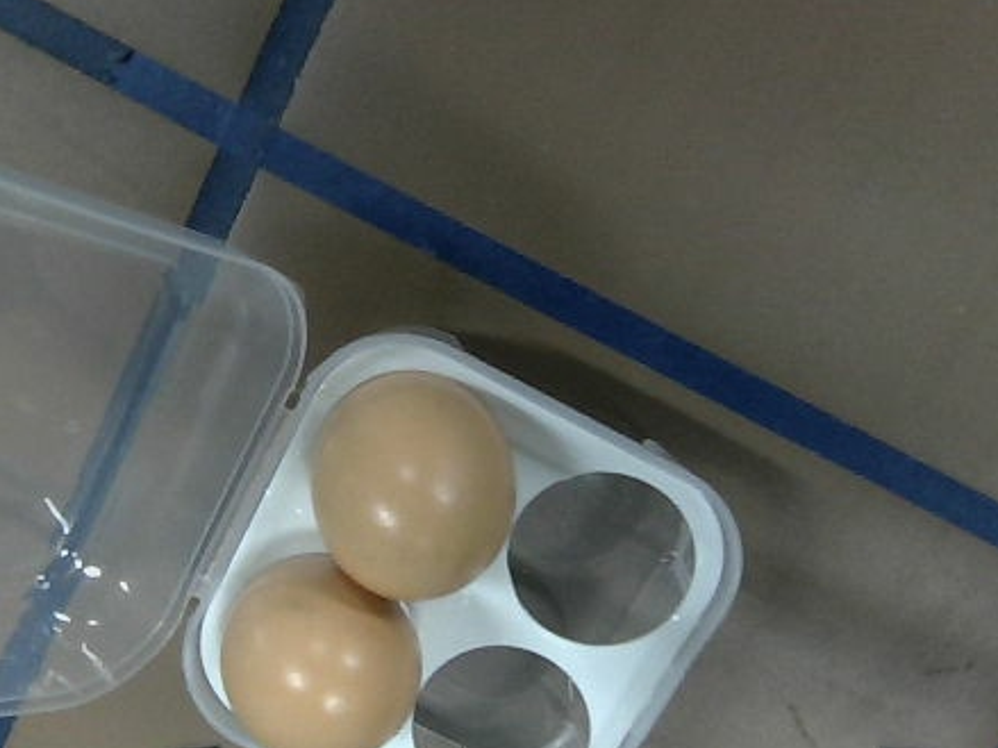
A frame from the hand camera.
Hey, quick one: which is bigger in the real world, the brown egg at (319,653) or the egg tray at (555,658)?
egg tray
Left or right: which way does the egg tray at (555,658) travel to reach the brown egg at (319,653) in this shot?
left
